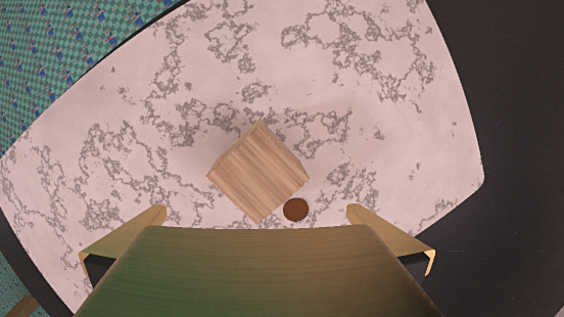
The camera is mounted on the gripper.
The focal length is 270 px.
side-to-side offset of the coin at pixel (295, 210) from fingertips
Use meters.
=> 0.038 meters to the right.
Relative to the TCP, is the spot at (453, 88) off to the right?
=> Yes.
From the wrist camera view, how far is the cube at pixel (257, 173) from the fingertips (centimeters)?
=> Approx. 5.7 centimeters.
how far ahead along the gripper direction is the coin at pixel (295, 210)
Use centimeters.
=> Approx. 10.8 centimeters.
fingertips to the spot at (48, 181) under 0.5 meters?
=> Yes.
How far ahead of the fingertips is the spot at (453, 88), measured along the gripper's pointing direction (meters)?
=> Approx. 0.107 meters.
